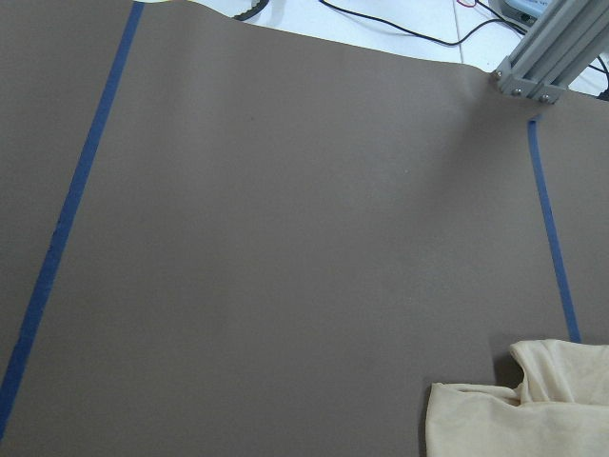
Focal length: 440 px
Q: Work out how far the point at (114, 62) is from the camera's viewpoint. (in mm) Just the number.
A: 381
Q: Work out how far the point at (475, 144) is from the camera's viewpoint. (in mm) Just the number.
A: 424
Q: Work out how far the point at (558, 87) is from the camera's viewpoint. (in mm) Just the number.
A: 448
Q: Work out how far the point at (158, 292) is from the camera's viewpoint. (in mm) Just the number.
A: 304
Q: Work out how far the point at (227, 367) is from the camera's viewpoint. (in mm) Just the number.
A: 292
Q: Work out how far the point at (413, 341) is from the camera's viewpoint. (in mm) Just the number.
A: 327
